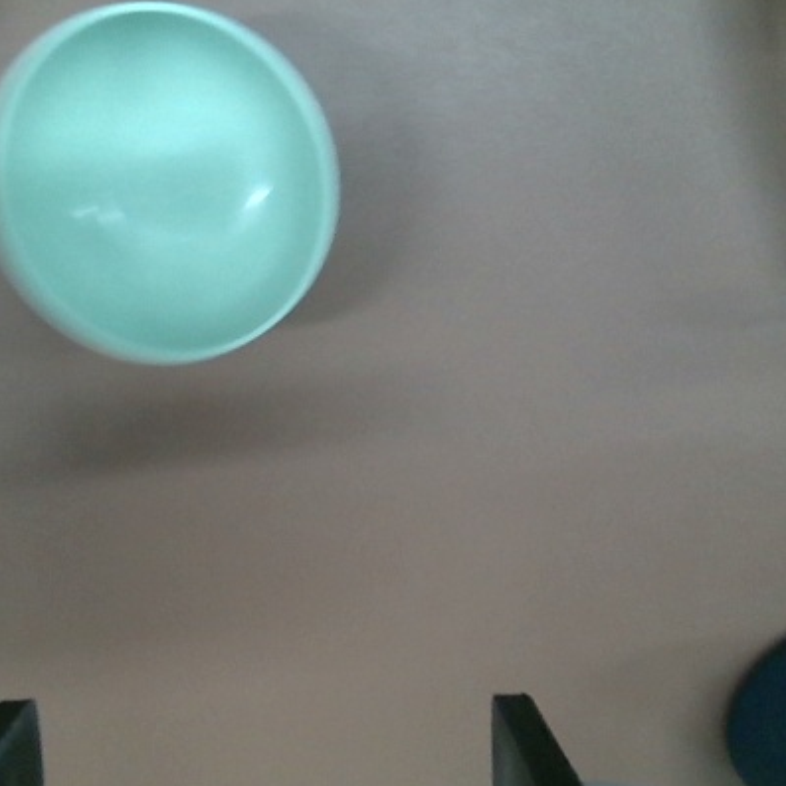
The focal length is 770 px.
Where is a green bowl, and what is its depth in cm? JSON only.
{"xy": [159, 187], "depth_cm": 33.7}
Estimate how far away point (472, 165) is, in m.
0.338
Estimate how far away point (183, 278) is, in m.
0.348
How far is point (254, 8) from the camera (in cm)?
31.4
